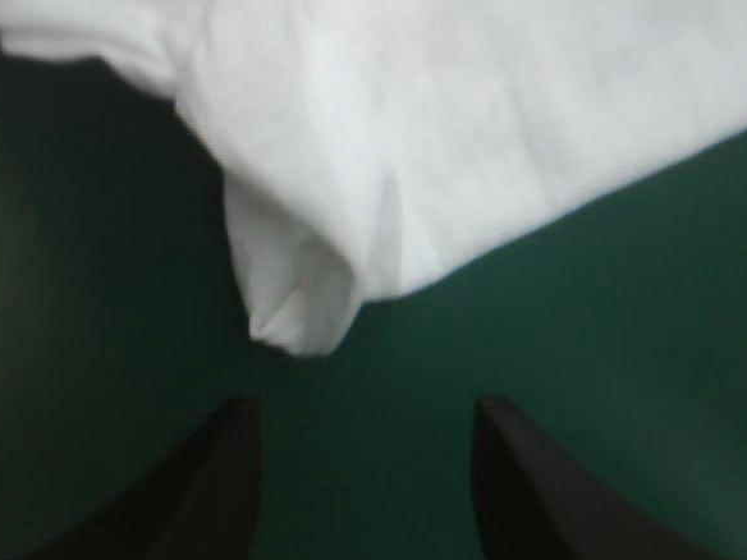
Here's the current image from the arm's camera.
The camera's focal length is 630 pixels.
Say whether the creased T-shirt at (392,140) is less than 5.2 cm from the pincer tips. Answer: No
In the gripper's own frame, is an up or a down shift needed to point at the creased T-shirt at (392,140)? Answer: Up
